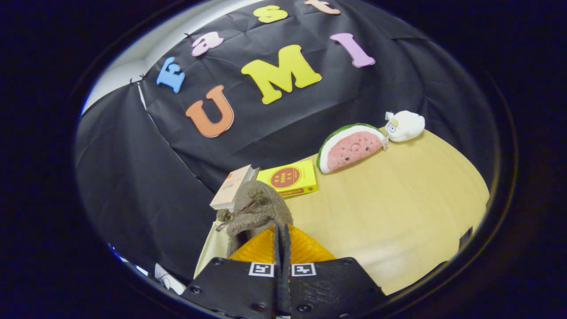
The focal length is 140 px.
So how far away from us is the surface at column 268, row 61 in this picture? Report lengths in inches. Round it. 22 in.
Please report the distance between the lens and the surface at column 343, row 159. Report lengths in inches. Round it. 20 in.
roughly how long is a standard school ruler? about 30 cm
Camera-wise, the yellow box near column 289, row 178 or the surface at column 261, row 127, which is closer? The yellow box near column 289, row 178.
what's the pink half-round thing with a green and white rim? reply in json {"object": "plush watermelon slice"}
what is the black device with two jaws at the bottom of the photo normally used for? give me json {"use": "gripping and picking up objects"}
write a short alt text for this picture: fisheye view of a gripper over a wooden table with plush toys and boxes, in front of a black cloth with colorful letters on it.
